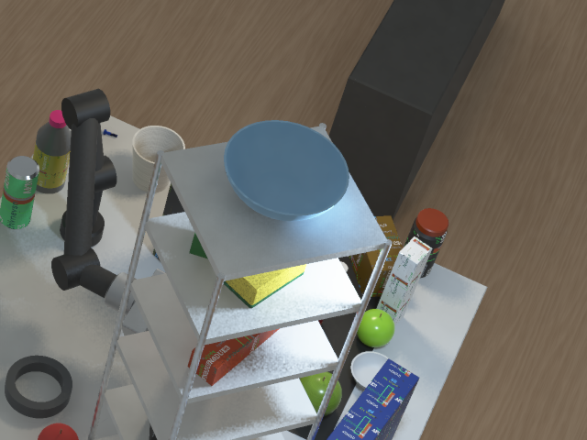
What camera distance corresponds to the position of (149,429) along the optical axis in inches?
110.59

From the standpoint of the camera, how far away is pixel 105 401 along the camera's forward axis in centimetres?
283.6

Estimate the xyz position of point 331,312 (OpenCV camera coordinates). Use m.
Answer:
(0.050, 0.122, 2.517)

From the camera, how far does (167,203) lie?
10.252ft

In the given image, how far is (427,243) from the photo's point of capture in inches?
127.77

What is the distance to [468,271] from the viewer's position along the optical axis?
418.2cm

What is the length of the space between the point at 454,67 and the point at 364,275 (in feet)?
3.007

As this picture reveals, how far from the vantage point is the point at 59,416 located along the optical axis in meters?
2.969

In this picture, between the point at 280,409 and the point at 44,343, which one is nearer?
the point at 280,409

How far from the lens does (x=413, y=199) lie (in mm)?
4290

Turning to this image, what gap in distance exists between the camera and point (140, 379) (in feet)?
8.877

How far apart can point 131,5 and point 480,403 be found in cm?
130.2

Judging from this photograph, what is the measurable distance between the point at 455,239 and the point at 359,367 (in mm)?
1131

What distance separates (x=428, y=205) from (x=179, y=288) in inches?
73.27

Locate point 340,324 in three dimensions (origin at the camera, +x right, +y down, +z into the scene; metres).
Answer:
(0.080, 0.177, 3.214)

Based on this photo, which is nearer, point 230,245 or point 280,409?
point 230,245

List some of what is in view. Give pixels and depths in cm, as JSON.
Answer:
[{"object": "bottle", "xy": [52, 153], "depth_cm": 318.8}]
